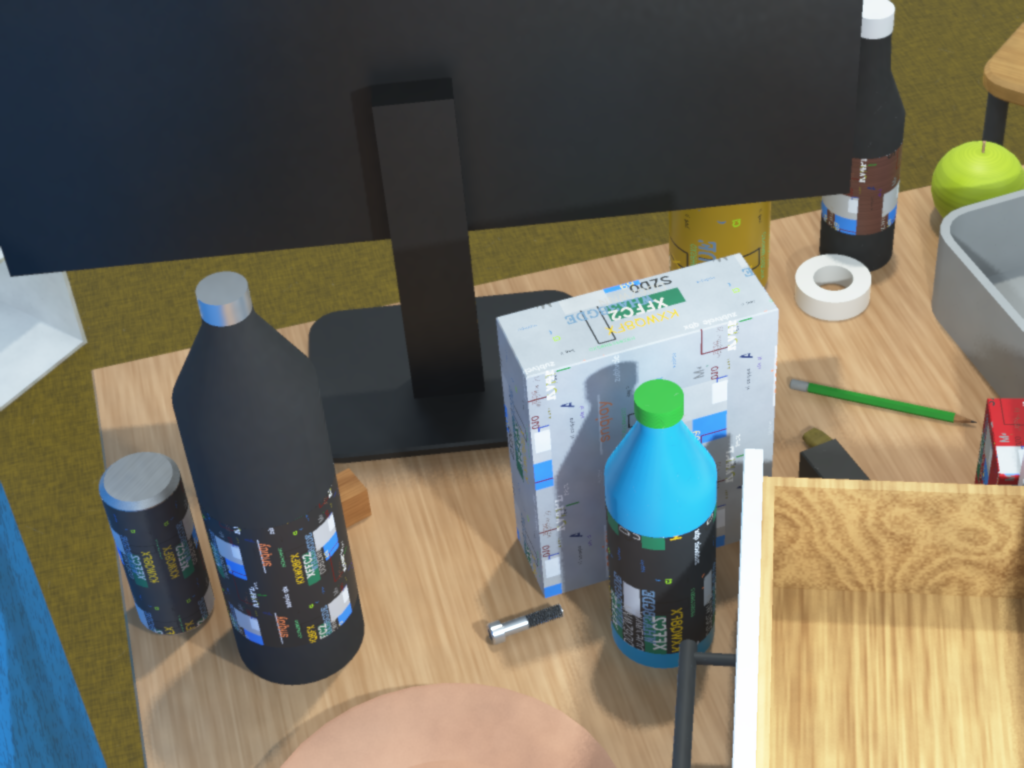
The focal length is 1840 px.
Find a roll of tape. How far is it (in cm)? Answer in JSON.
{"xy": [832, 300], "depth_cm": 144.9}
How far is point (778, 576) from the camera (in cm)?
123.2
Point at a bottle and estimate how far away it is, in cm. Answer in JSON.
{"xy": [267, 490], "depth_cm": 110.3}
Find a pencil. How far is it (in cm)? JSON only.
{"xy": [878, 402], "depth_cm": 138.0}
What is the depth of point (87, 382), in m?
2.748
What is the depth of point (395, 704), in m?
1.192
